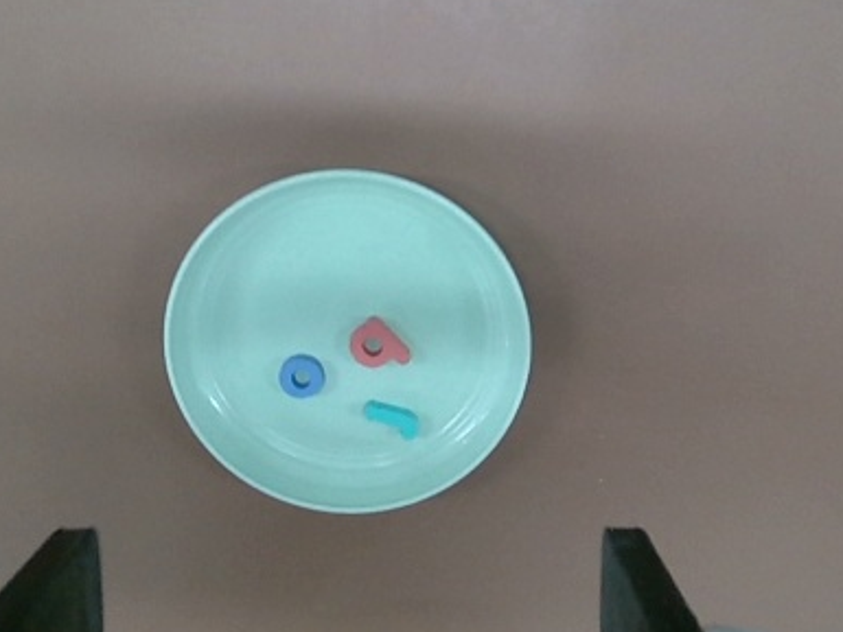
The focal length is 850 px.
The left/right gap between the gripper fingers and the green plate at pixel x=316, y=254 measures 4.1cm left.
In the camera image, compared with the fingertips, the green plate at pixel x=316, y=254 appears higher.
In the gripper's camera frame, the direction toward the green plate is up.
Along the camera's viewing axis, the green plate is 47.2cm out.
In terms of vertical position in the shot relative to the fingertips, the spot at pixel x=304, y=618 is further down.
